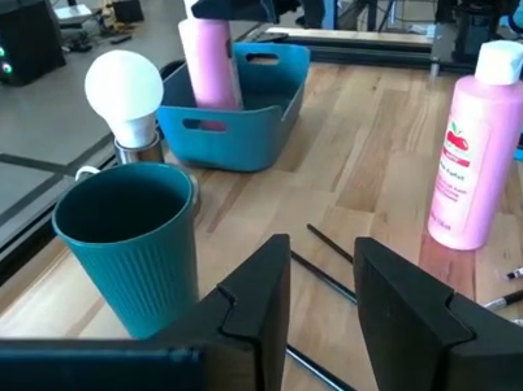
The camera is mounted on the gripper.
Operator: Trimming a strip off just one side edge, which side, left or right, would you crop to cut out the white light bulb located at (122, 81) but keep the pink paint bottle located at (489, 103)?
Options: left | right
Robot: left
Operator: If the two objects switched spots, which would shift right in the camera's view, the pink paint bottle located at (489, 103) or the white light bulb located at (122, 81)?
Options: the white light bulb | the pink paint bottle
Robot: the white light bulb
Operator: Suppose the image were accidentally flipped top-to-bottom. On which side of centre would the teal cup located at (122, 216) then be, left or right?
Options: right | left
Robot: left
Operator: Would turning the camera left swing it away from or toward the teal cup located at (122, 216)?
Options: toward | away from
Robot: toward
